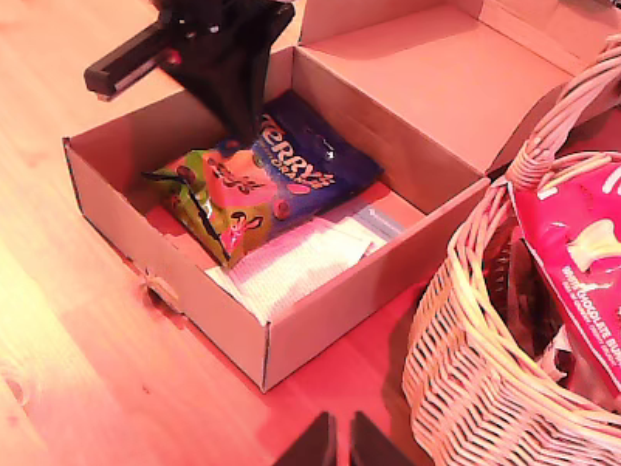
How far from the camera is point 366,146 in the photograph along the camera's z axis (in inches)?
21.45

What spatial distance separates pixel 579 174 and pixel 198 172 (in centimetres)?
25.3

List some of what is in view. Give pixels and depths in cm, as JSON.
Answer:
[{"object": "box", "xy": [198, 301], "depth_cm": 41.4}, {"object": "basket", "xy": [507, 424], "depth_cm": 30.6}]

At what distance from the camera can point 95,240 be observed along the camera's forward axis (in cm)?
48.8

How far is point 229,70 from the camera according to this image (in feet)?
1.299

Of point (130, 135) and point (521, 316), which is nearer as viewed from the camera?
point (521, 316)

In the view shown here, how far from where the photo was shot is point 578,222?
0.338m

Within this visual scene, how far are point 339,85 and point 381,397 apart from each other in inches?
9.48

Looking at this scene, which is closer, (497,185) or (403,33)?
(497,185)

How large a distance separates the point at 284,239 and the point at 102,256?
0.124 meters

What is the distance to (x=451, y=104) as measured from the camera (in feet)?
1.756

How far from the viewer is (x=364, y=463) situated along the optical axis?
105 mm

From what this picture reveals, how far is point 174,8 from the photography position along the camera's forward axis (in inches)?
14.53

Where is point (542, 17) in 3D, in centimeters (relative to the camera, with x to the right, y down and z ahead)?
(20.4, -18.8, 63.0)

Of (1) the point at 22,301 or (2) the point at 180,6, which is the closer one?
(2) the point at 180,6

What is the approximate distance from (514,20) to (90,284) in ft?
1.428

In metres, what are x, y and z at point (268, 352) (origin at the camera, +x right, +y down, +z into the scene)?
(-0.023, 0.065, 0.376)

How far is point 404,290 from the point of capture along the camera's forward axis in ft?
1.555
